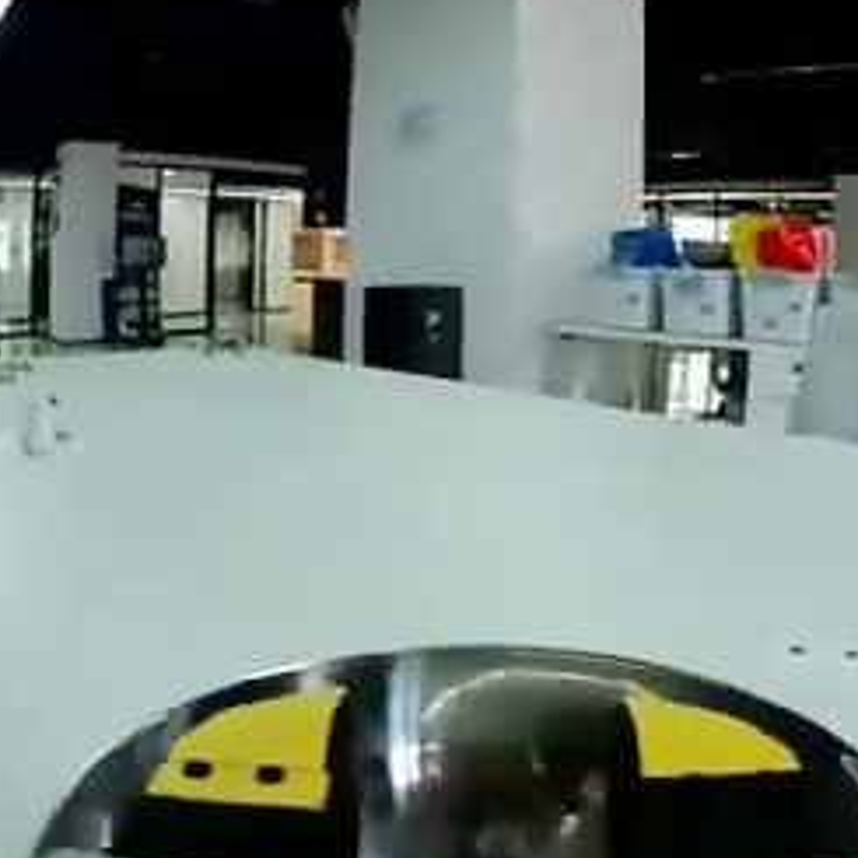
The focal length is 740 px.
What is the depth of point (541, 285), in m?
3.02
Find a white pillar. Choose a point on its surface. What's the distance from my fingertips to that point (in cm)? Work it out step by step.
Where the fingertips would meet: at (544, 648), depth: about 12.8 cm
White pillar: at (495, 152), depth: about 293.1 cm
Ahead = object depth - fingertip depth = 293.1 - 12.8 = 280.3 cm
Right of the fingertips: about 4.1 cm
Down from the fingertips: about -84.5 cm
Straight-line distance = sqrt(ahead^2 + right^2 + down^2) = sqrt(280.3^2 + 4.1^2 + (-84.5)^2) = 292.8 cm
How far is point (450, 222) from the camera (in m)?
3.10
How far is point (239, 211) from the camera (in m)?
5.82
